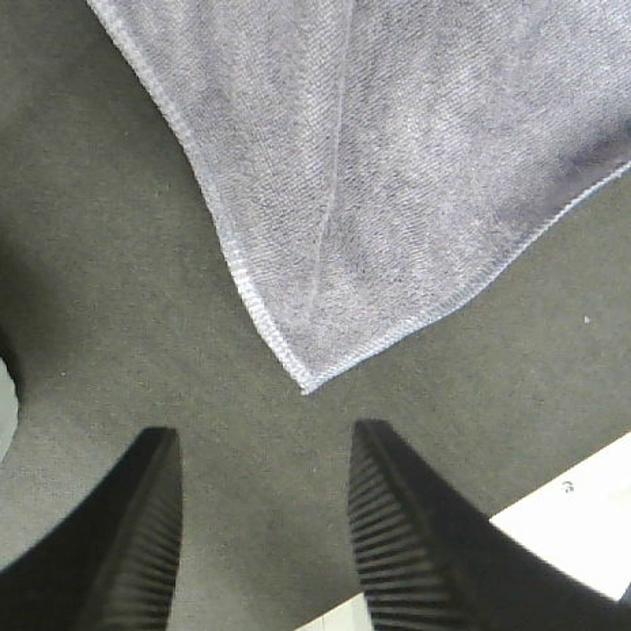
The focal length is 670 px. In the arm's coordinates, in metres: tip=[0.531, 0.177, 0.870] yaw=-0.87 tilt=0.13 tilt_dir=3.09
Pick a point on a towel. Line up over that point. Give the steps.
Towel: at (399, 163)
Going straight down, the gripper lands at: (285, 221)
Gap right in the picture ~ 0.038 m
Gap up in the picture ~ 0.022 m
Picture right, in the arm's axes = (cos(yaw), sin(yaw)) = (cos(-0.87), sin(-0.87)) = (0.645, -0.764)
Picture up, in the arm's axes = (-sin(yaw), cos(yaw)) = (0.764, 0.645)
Move = gap right * picture right + gap up * picture up = 0.038 * (0.645, -0.764) + 0.022 * (0.764, 0.645) = (0.041, -0.015) m
Target = tip + move = (0.531, 0.177) + (0.041, -0.015) = (0.572, 0.162) m
Length of the move = sqrt(0.041**2 + (-0.015)**2) = 0.044 m
Lined up already (within 0.02 m)? 0.044 >= 0.02, so no
